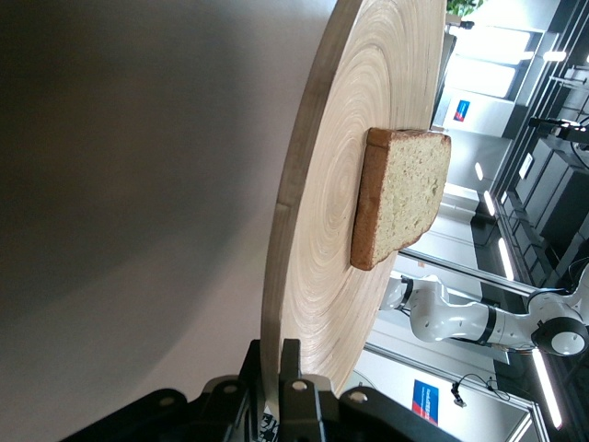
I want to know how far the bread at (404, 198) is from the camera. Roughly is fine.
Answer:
roughly 26cm
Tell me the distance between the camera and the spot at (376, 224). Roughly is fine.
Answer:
roughly 24cm
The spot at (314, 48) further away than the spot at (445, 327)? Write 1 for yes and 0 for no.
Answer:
0
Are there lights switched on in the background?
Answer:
Yes, several are lit.
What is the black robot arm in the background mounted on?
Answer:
The robot arm is mostly white, not black.
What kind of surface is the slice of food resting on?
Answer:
A light wooden surface with visible grain.
